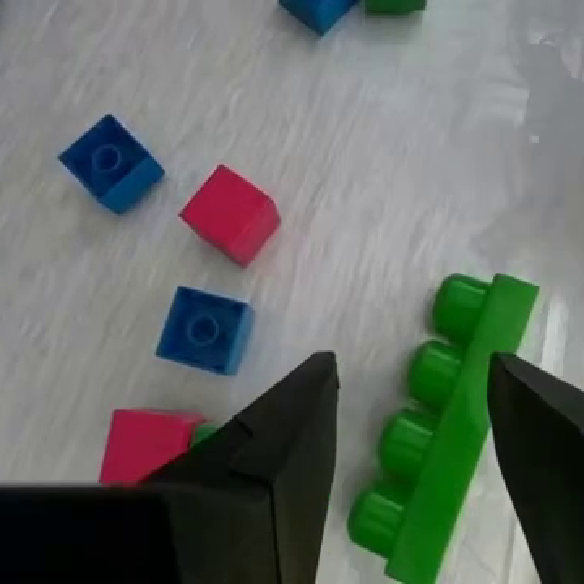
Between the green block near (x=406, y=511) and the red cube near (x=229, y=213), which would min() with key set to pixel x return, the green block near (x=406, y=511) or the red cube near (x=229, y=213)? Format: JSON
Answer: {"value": "the red cube"}
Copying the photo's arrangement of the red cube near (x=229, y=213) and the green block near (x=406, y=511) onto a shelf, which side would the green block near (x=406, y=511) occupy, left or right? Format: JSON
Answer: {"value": "right"}
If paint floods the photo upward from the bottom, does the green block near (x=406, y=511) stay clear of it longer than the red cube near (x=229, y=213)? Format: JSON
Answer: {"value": "no"}
